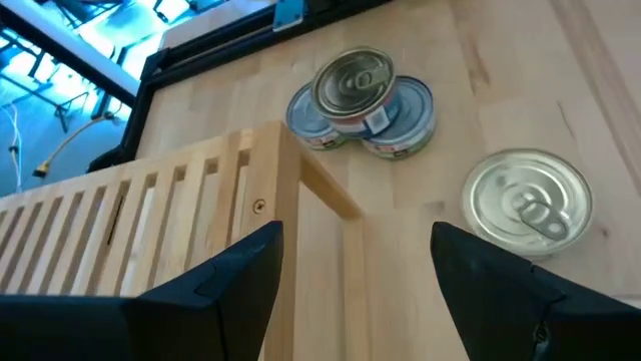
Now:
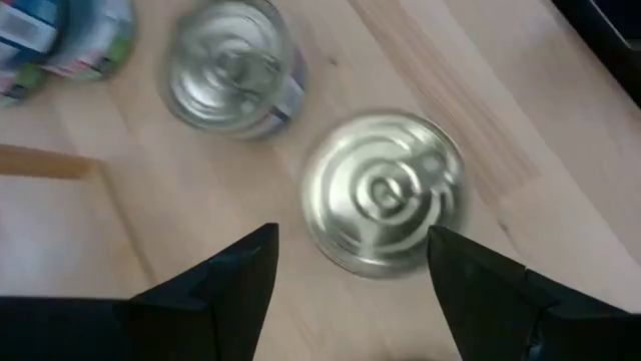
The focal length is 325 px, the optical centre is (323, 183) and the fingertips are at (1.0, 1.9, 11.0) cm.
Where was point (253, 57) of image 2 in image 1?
[547, 207]
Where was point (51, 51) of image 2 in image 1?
[377, 134]
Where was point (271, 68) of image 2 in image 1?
[563, 223]
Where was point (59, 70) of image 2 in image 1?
[370, 145]
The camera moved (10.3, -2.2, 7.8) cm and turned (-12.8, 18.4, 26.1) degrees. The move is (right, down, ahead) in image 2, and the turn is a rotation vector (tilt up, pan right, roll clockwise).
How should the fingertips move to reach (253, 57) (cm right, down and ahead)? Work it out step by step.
In image 1: (547, 207)
Lens distortion: small
Corrected for the turn = (547, 207) rotated by (12.8, -18.4, -26.1) degrees = (399, 69)
Disparity in x = 399 - 253 = 146 px
Pixels from centre = 399 - 323 = 76 px
Depth = (focal length · move right - pixels from centre · move ahead) / disparity = (325 · 10.3 - 76 · 7.8) / 146 = (3347.5 - 592.8) / 146 = 2754.7 / 146 = 18.9 cm
Right of the camera = (x - centre x) · depth / focal length = (253 - 323) · 18.9 / 325 = -4.1 cm
Down from the camera = (y - centre y) · depth / focal length = (57 - 183) · 18.9 / 325 = -7.3 cm
Offset = (right, down, depth) - fingertips = (-4.1, -7.3, 18.9) - (1.0, 1.9, 11.0) = (-5.1, -9.2, 7.9) cm
Would closing now pinch that exact spot? no
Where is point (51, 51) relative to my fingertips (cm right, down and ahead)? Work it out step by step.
In image 1: (377, 134)
Lens distortion: small
Corrected for the turn = (377, 134) rotated by (12.8, -18.4, -26.1) degrees = (228, 61)
Disparity in x = 228 - 51 = 177 px
Pixels from centre = 228 - 323 = -95 px
Depth = (focal length · move right - pixels from centre · move ahead) / disparity = (325 · 10.3 - (-95) · 7.8) / 177 = (3347.5 - (-741)) / 177 = 4088.5 / 177 = 23.1 cm
Right of the camera ≈ -19.6 cm
Down from the camera ≈ -9.5 cm
Offset = (right, down, depth) - fingertips = (-19.6, -9.5, 23.1) - (1.0, 1.9, 11.0) = (-20.6, -11.4, 12.1) cm
Would closing now pinch that exact spot? no
